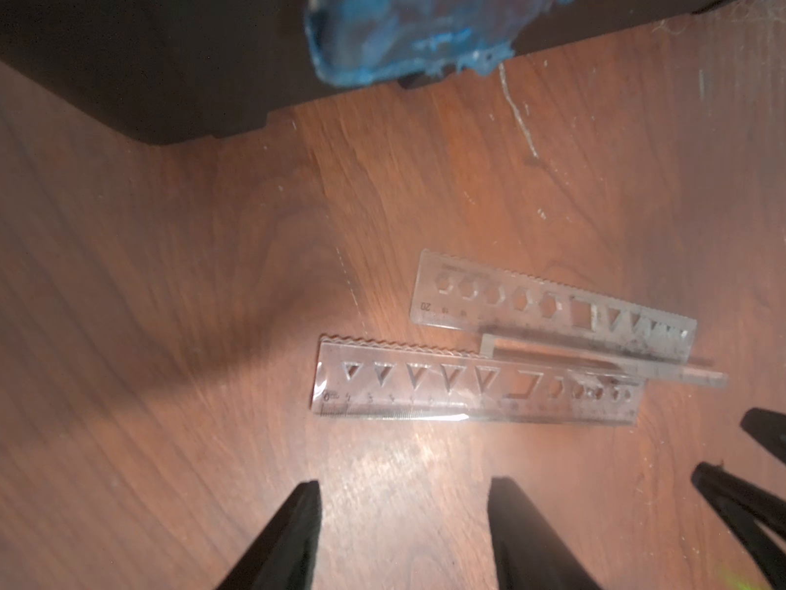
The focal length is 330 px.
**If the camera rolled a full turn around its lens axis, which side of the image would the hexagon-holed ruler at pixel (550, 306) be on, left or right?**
right

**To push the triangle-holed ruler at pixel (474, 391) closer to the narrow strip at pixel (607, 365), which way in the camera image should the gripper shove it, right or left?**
right

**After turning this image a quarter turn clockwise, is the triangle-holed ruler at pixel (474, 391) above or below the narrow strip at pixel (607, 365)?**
above

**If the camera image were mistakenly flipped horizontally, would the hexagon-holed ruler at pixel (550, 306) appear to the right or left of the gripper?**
left

